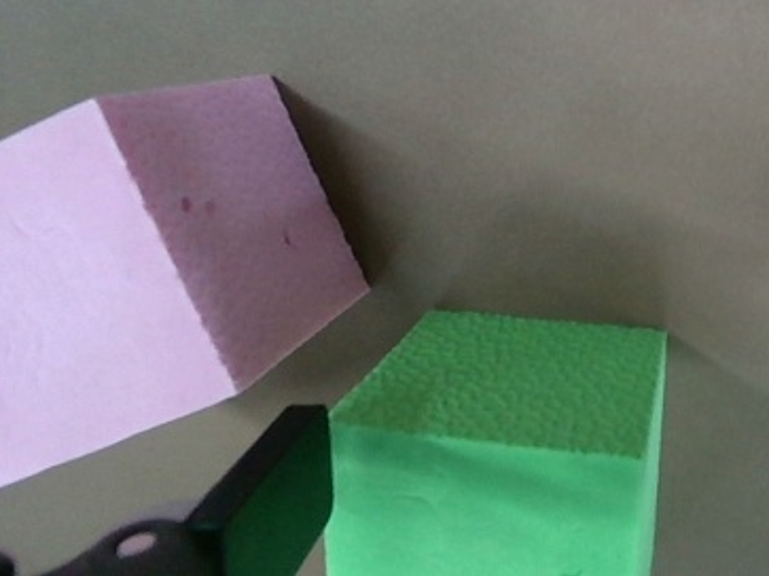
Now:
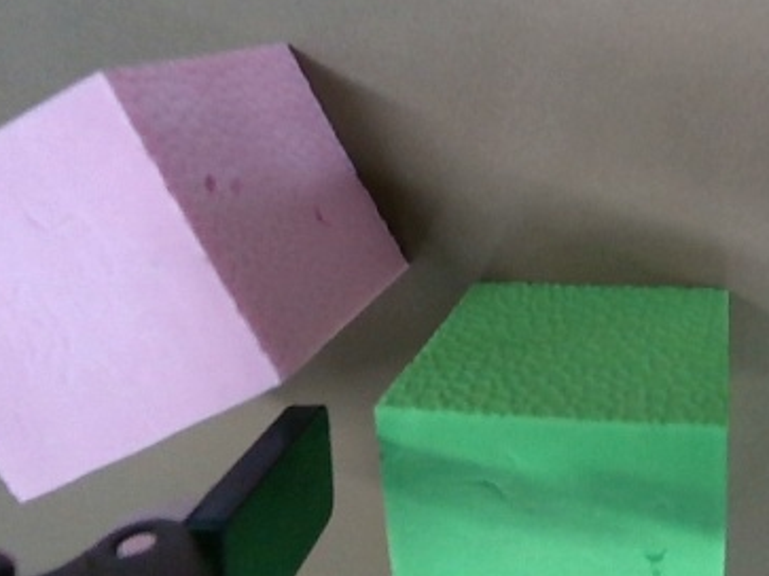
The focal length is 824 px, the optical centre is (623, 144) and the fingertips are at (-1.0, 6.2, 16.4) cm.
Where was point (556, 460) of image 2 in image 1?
[486, 481]
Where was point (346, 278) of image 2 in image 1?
[308, 299]
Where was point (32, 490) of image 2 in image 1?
out of view
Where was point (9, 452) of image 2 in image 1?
out of view
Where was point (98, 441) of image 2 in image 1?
[61, 439]
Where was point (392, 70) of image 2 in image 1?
[367, 106]
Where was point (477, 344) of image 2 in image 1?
[425, 368]
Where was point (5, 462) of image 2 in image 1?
out of view
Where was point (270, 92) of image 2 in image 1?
[250, 120]
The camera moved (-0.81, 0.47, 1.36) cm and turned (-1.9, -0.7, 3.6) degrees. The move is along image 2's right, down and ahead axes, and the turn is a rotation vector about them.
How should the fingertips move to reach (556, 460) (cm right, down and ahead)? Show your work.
Match in image 1: (486, 481)
Lens distortion: small
Corrected for the turn = (486, 481) rotated by (1.9, 0.7, -3.6) degrees = (518, 456)
Shift in x = 518 − 556 = -38 px
Pixels from centre = 518 − 623 = -105 px
Depth = (focal length × move right − pixels from centre × move ahead) ÷ shift = (824 × (-0.81) − (-105) × 1.36) ÷ (-38) = (-667.44 − (-142.8)) ÷ (-38) = -524.64 ÷ (-38) = 13.8 cm
Right of the camera = (x − centre x) × depth ÷ focal length = (556 − 623) × 13.8 ÷ 824 = -1.1 cm
Down from the camera = (y − centre y) × depth ÷ focal length = (460 − 144) × 13.8 ÷ 824 = 5.3 cm
Offset = (right, down, depth) − fingertips = (-1.1, 5.3, 13.8) − (-1.0, 6.2, 16.4) = (-0.1, -0.9, -2.6) cm
Between the fingers? maybe
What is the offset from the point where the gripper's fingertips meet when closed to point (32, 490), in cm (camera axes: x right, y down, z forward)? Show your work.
Match in image 1: out of view, so can't triangulate
Depth by eye ≈ 15.0 cm
Right of the camera ≈ -10.9 cm
Down from the camera ≈ 6.4 cm
Offset = (right, down, depth) − fingertips = (-10.9, 6.4, 15.0) − (-1.0, 6.2, 16.4) = (-9.9, 0.2, -1.4) cm
Between the fingers? no
